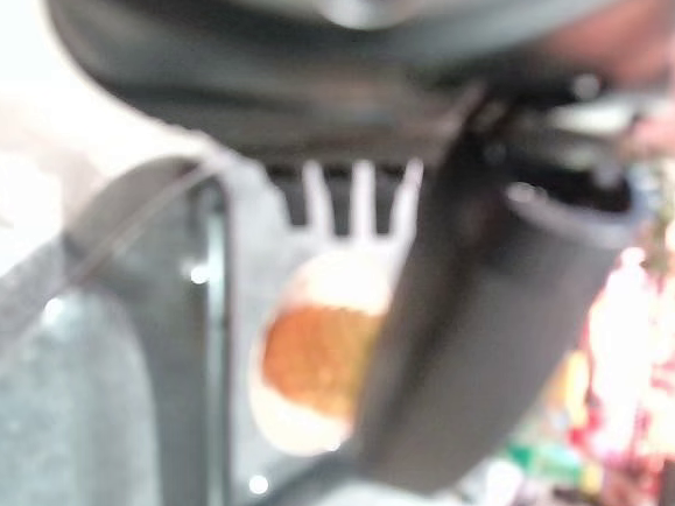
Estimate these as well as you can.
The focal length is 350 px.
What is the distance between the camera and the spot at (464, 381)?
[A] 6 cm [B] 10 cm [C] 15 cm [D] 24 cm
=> [A]
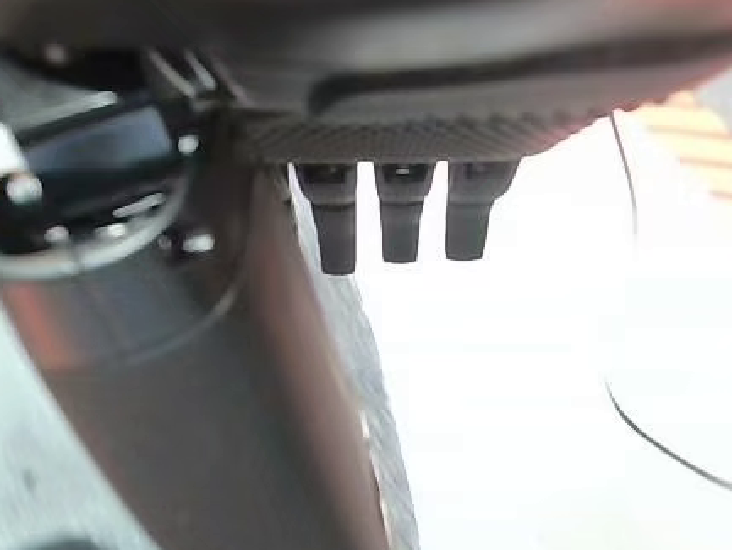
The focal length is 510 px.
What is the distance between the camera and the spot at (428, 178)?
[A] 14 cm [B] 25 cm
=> [A]
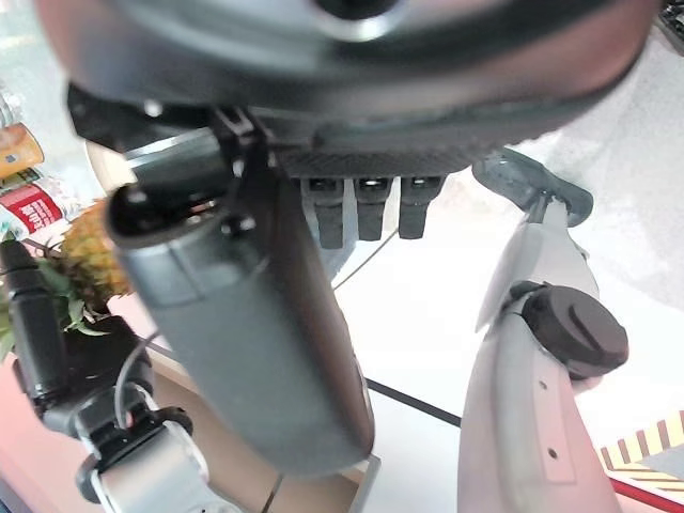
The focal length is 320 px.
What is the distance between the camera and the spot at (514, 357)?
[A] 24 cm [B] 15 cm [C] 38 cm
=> [A]
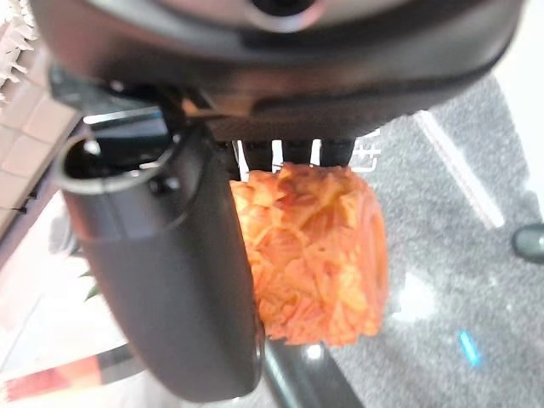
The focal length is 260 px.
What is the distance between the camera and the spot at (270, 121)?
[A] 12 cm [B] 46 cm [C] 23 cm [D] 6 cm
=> [D]
